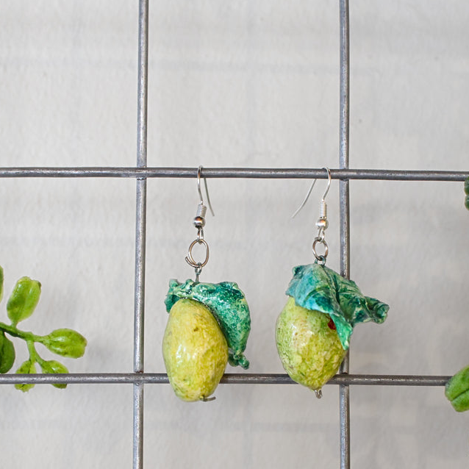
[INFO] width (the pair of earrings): 5.5 cm
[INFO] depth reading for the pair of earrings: 23.6 cm
